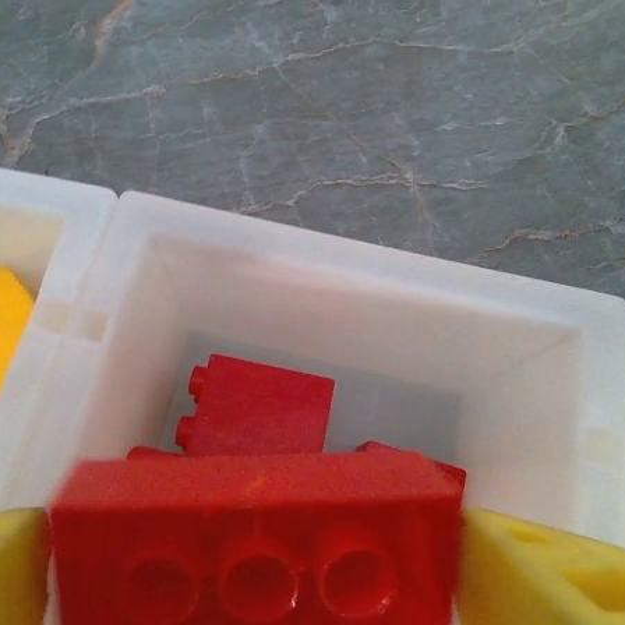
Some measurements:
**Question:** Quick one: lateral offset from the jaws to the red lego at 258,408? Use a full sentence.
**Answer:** The left/right displacement of the red lego at 258,408 relative to the tool tip is 2 mm right.

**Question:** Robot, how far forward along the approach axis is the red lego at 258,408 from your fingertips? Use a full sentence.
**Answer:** Measured along the approach axis, the fingertips are short of the red lego at 258,408 by 65 mm.

